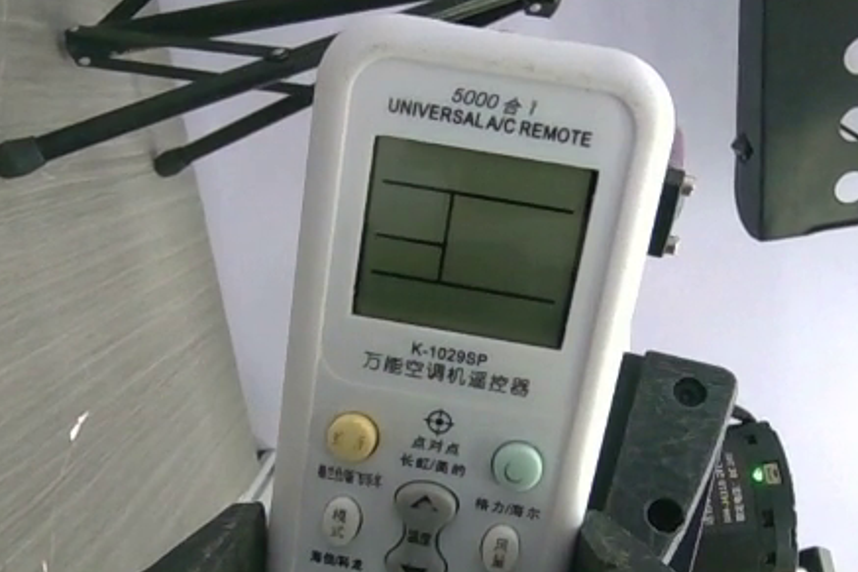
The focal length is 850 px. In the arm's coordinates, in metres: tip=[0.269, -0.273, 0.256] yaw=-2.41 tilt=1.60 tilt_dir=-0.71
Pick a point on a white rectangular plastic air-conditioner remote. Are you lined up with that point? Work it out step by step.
White rectangular plastic air-conditioner remote: pixel (478, 234)
Where the gripper would land if lowered vertically: left of the image
Error right in the image ~ -0.051 m (measured in the arm's xy plane; from this camera angle, the point appears right of the landing spot)
Error up in the image ~ 0.005 m
Image right, in the arm's axes = (cos(yaw), sin(yaw)) = (cos(-2.41), sin(-2.41)) = (-0.744, -0.668)
Image up, in the arm's axes = (-sin(yaw), cos(yaw)) = (0.668, -0.744)
Move = error right * image right + error up * image up = -0.051 * (-0.744, -0.668) + 0.005 * (0.668, -0.744) = (0.041, 0.030) m
Goal = tip + move = (0.269, -0.273) + (0.041, 0.030) = (0.310, -0.243) m
Distance to move = sqrt(0.041**2 + 0.030**2) = 0.051 m
Lined up (within 0.02 m)? 0.051 >= 0.02, so no
